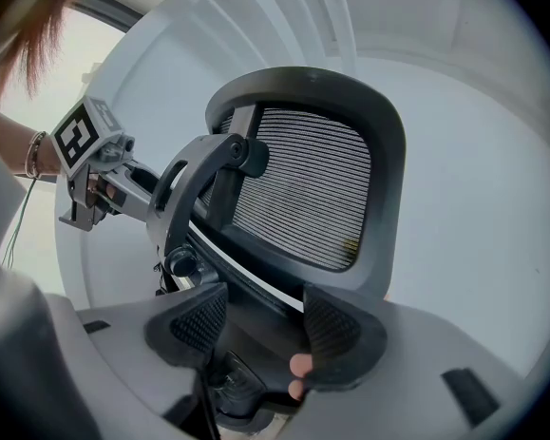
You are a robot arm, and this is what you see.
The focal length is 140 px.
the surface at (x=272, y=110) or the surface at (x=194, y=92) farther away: the surface at (x=194, y=92)
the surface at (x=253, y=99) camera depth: 4.2 inches
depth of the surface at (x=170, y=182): 4.2 inches
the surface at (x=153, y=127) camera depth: 14.9 inches
